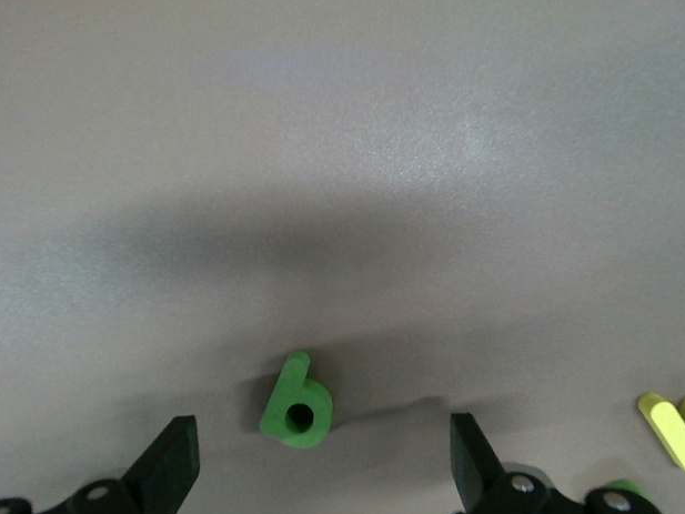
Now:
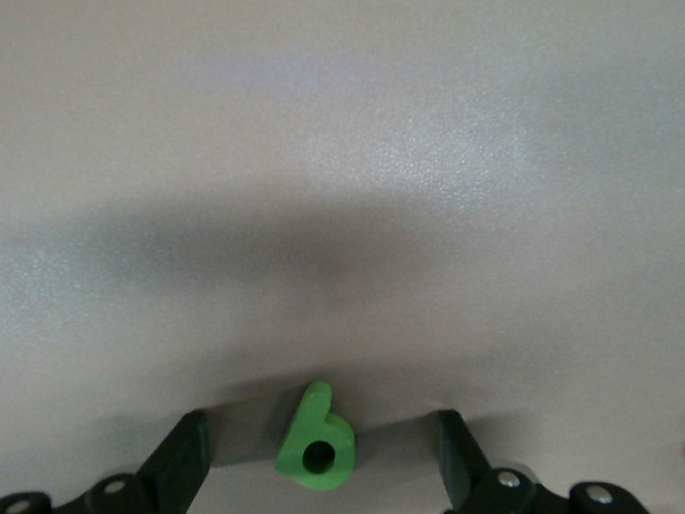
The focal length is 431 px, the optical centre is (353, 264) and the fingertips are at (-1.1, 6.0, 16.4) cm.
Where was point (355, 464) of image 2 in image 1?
[332, 424]
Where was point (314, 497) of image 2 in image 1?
[297, 455]
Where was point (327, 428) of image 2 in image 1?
[305, 392]
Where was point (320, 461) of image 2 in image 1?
[300, 422]
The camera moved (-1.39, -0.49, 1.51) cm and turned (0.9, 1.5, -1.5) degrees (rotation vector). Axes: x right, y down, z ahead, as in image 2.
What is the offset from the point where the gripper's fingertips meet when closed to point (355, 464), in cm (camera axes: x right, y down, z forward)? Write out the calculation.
Match in image 1: (332, 424)
Lens distortion: small
Without the rotation = (332, 424) rotated by (-0.9, -1.5, 1.5) degrees = (316, 431)
Shift in x = 316 - 355 = -39 px
Pixels from centre = 316 - 353 = -37 px
Depth = (focal length * move right - pixels from centre * move ahead) / shift = (431 * (-1.39) - (-37) * 1.51) / (-39) = (-599.09 - (-55.87)) / (-39) = -543.22 / (-39) = 13.9 cm
Right of the camera = (x - centre x) * depth / focal length = (355 - 353) * 13.9 / 431 = 0.1 cm
Down from the camera = (y - centre y) * depth / focal length = (464 - 264) * 13.9 / 431 = 6.5 cm
Offset = (right, down, depth) - fingertips = (0.1, 6.5, 13.9) - (-1.1, 6.0, 16.4) = (1.2, 0.5, -2.5) cm
Between the fingers? maybe
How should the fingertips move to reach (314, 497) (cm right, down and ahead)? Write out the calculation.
Match in image 1: (297, 455)
Lens distortion: small
Without the rotation = (297, 455) rotated by (-0.9, -1.5, 1.5) degrees = (280, 462)
Shift in y = 462 - 497 = -35 px
Pixels from centre = 462 - 264 = 198 px
Depth = (focal length * move down - pixels from centre * move ahead) / shift = (431 * (-0.49) - 198 * 1.51) / (-35) = (-211.19 - 298.98) / (-35) = -510.17 / (-35) = 14.6 cm
Right of the camera = (x - centre x) * depth / focal length = (314 - 353) * 14.6 / 431 = -1.3 cm
Down from the camera = (y - centre y) * depth / focal length = (497 - 264) * 14.6 / 431 = 7.9 cm
Offset = (right, down, depth) - fingertips = (-1.3, 7.9, 14.6) - (-1.1, 6.0, 16.4) = (-0.2, 1.9, -1.8) cm
Between the fingers? maybe
